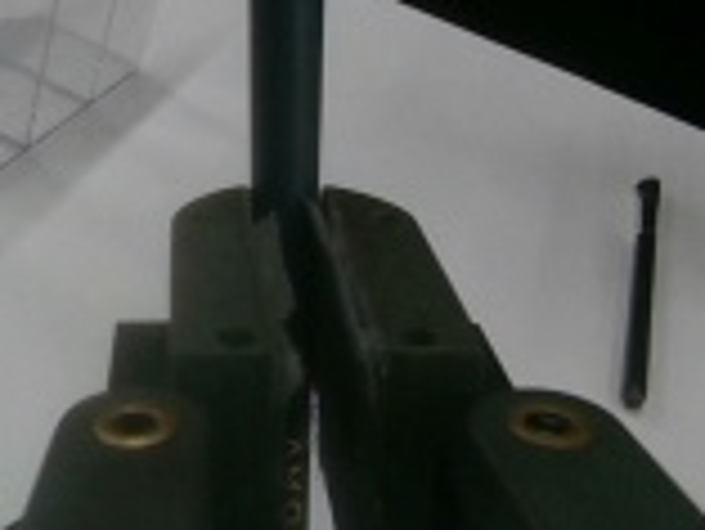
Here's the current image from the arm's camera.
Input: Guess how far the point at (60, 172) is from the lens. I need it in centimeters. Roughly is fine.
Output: Around 30 centimeters.
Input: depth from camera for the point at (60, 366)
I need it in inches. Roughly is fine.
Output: Maybe 9 inches.
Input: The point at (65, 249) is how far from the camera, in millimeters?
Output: Somewhere near 276 millimeters.
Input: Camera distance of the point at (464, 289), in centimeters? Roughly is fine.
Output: About 33 centimeters from the camera.
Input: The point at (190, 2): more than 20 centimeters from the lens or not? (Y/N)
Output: Y
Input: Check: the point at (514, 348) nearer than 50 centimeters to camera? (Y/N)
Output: Y
